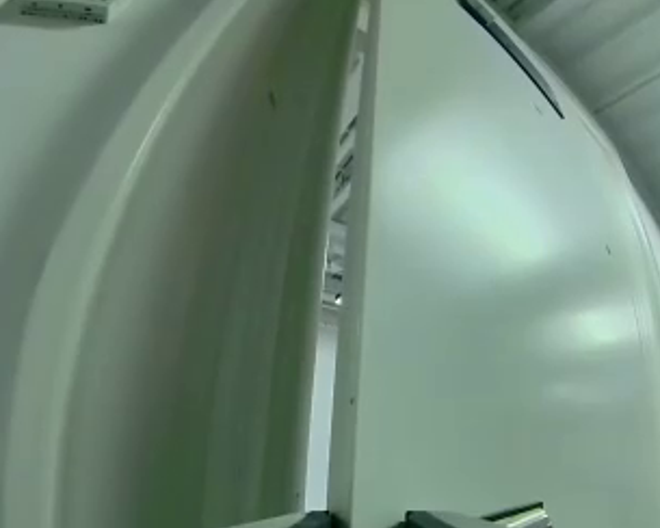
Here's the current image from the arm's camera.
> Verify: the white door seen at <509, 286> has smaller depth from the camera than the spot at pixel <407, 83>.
Yes.
